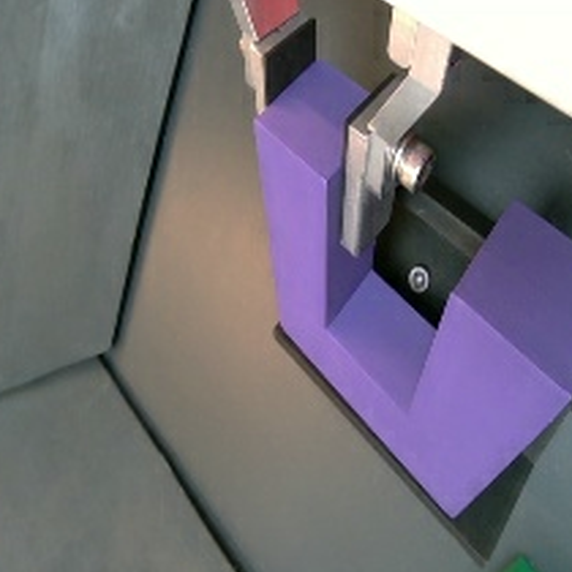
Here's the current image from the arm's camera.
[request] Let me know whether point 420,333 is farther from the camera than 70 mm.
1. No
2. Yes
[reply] 2
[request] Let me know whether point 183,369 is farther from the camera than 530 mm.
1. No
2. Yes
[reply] 1
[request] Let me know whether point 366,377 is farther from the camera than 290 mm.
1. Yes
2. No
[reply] 2
